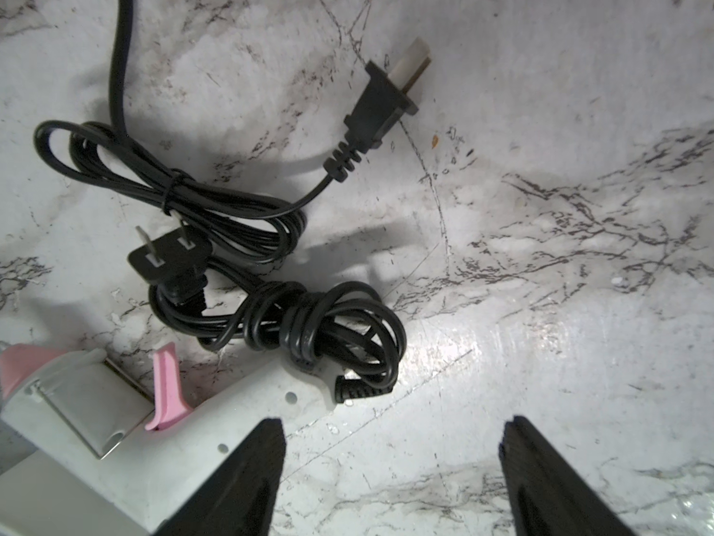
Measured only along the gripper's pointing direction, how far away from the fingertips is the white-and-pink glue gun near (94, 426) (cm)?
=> 5.0 cm in the pointing direction.
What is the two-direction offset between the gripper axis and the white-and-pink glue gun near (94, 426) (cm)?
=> To line the gripper up with the white-and-pink glue gun near (94, 426) in its own frame, it should move 15.9 cm to the left and 6.2 cm down.
